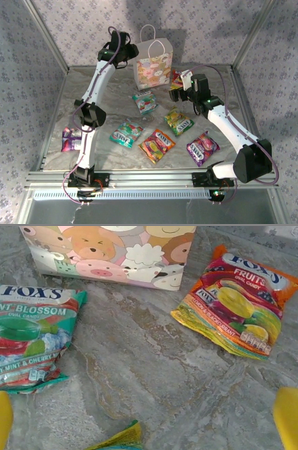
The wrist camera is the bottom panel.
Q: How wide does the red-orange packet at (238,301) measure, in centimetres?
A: Looks like 12.0 cm.
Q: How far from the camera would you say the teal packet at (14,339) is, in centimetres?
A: I'd estimate 30.0 cm.
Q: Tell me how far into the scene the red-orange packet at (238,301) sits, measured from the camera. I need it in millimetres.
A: 347 mm.
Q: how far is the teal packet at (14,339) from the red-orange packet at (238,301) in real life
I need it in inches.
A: Looks like 11.0 in.
